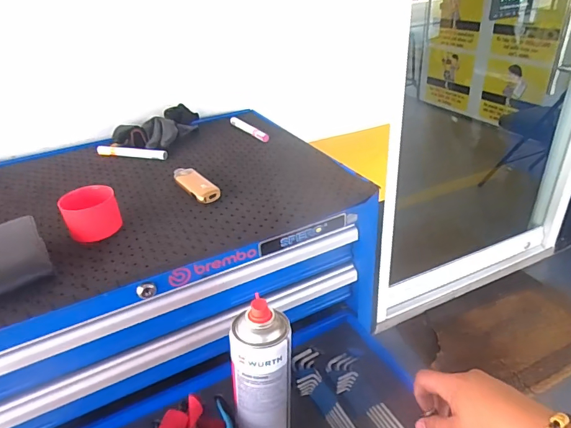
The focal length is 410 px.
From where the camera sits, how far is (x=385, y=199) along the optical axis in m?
1.260

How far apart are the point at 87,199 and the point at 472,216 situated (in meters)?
2.199

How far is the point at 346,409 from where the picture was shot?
22.12 inches

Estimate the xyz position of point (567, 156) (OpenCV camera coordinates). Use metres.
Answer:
(1.136, -0.231, 1.644)

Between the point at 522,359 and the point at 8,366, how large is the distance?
1.503 m

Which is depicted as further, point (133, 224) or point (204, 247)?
point (133, 224)

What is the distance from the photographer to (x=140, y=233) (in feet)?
1.716

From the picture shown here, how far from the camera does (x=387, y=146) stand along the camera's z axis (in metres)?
1.189

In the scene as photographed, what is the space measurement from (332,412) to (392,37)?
928 millimetres

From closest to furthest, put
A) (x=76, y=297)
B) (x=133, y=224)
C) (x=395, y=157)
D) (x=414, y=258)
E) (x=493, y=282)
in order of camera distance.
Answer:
(x=76, y=297)
(x=133, y=224)
(x=395, y=157)
(x=493, y=282)
(x=414, y=258)

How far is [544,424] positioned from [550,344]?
4.431 ft

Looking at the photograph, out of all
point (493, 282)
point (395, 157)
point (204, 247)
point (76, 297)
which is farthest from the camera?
point (493, 282)

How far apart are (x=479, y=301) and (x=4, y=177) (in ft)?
5.402

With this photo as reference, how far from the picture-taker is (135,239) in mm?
513

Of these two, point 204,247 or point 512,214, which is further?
point 512,214

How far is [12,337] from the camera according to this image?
0.422m

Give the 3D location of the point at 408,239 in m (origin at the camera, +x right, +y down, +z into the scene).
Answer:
(0.650, 0.136, 2.152)

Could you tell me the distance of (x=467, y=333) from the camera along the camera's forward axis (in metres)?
1.525

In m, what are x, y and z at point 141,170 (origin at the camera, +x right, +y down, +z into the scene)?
(-0.240, -0.072, 0.678)

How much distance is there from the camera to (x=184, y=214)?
558mm

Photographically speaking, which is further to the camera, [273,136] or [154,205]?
[273,136]

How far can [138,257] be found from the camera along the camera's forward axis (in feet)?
1.573

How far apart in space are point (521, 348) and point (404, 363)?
1.412 ft
